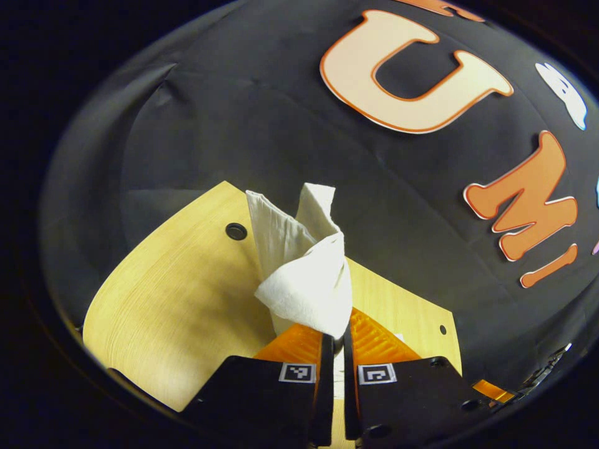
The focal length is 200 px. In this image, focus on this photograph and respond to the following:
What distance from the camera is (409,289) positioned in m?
0.646

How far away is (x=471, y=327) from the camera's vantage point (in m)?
0.603

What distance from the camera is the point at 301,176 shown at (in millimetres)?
493

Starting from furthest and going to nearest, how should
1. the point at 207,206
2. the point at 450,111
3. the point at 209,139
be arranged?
the point at 207,206 > the point at 209,139 > the point at 450,111

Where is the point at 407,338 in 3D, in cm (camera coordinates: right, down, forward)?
(34.5, 44.3, 49.7)

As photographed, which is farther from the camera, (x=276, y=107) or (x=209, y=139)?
(x=209, y=139)

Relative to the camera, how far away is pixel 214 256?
0.444m

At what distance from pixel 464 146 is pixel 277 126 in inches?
16.19

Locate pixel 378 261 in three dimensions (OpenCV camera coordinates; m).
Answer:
(0.252, 0.137, 0.597)

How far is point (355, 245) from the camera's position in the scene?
1.920 ft

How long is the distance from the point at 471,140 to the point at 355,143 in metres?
0.248

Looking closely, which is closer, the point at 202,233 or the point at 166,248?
the point at 166,248

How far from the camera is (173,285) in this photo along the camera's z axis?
13.28 inches

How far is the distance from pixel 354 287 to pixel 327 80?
636 mm

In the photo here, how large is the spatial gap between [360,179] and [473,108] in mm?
319

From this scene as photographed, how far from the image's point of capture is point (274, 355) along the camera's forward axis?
7.7 centimetres

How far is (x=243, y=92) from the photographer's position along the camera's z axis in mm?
366
